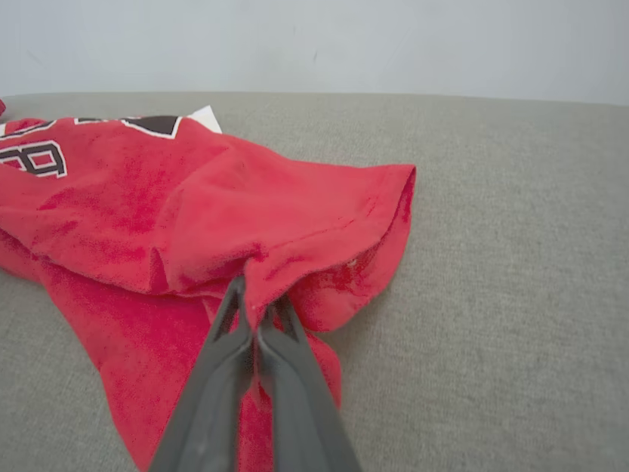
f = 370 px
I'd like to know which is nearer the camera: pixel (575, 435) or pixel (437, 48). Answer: pixel (575, 435)
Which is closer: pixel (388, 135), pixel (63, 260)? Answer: pixel (63, 260)
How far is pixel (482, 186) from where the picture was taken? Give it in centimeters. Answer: around 25.7 cm
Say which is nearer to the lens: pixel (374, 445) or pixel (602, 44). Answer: pixel (374, 445)
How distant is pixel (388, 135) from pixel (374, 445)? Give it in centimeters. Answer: around 24.6 cm
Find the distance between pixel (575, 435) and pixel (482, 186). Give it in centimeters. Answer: around 15.8 cm
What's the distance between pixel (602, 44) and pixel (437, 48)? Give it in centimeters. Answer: around 19.8 cm
